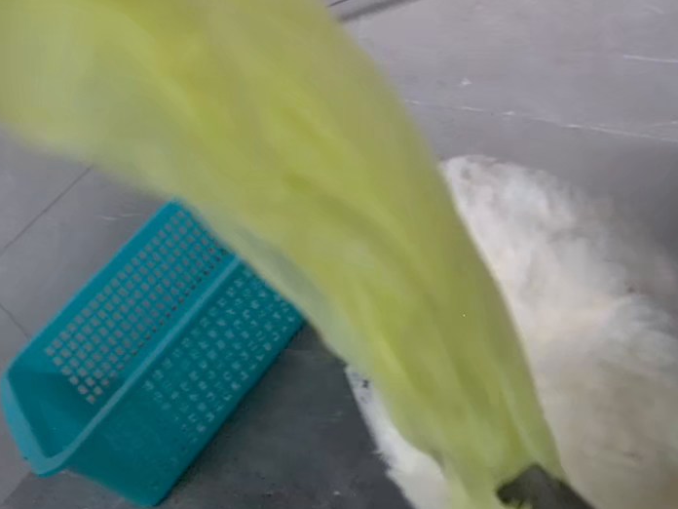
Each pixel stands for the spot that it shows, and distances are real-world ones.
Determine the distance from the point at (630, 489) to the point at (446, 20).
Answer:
Approx. 323 mm
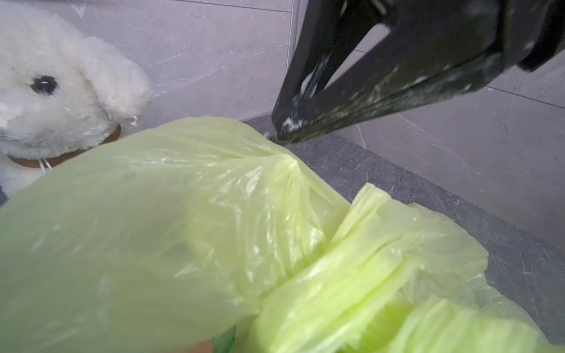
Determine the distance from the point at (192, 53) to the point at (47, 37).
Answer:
Approx. 322 mm
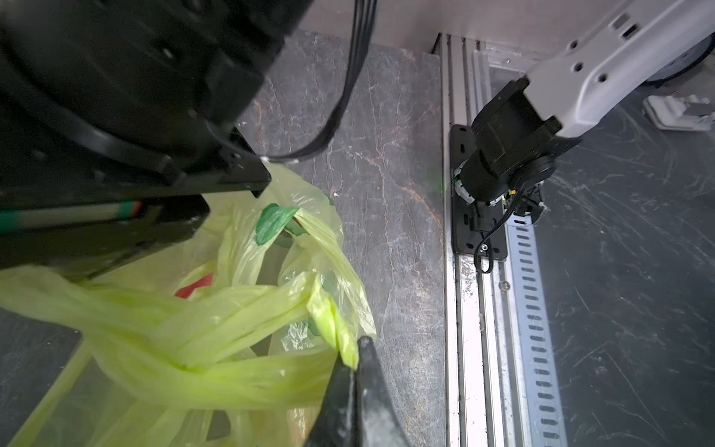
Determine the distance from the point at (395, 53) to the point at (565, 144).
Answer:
Approx. 349 mm
